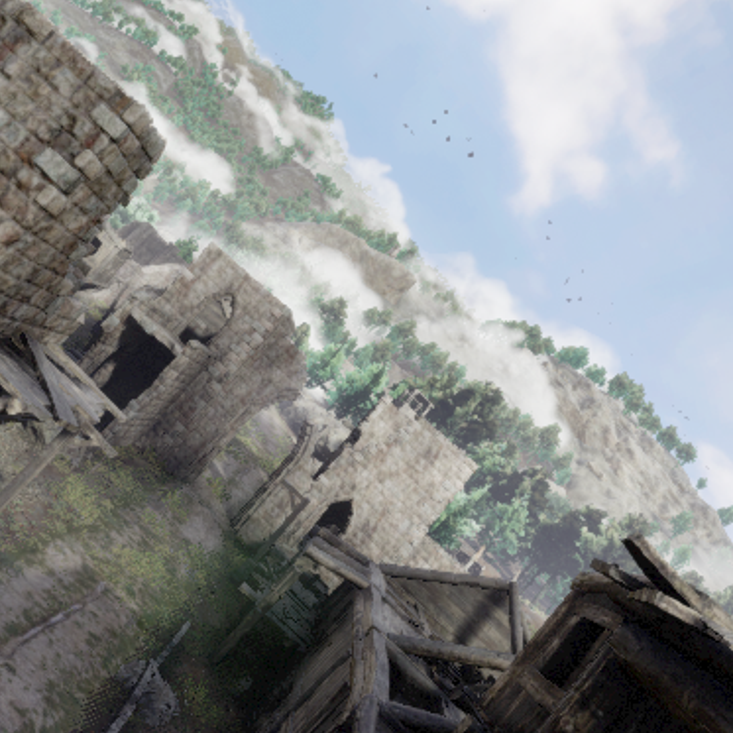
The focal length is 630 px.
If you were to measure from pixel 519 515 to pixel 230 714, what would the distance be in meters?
62.6

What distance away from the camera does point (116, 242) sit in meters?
36.5

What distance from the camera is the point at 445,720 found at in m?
13.1

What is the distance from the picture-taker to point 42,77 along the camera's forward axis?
1001cm

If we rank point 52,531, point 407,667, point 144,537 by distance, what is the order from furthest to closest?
point 144,537 > point 52,531 > point 407,667

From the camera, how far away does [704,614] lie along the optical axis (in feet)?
23.1

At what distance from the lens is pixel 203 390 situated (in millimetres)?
33564

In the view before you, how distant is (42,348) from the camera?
1324 cm

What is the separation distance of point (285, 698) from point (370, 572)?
6.28 m

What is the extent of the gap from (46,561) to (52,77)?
48.2ft

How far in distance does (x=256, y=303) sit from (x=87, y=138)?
952 inches

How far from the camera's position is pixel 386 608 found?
70.2ft

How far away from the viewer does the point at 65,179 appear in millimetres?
9935

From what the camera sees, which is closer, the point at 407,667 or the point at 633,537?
the point at 633,537

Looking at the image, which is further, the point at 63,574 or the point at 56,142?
the point at 63,574

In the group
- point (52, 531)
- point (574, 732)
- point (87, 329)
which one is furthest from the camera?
point (87, 329)

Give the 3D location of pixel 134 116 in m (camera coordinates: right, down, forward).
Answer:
(-3.99, -4.30, 10.14)

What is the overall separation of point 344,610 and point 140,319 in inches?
607

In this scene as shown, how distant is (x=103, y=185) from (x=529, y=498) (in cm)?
7602

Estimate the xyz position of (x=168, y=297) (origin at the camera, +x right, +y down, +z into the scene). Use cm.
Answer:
(-1107, -394, 3394)

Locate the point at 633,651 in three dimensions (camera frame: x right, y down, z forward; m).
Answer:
(3.02, 3.20, 7.80)

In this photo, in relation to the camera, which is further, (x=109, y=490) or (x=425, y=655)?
(x=109, y=490)

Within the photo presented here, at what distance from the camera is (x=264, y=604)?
2217 centimetres
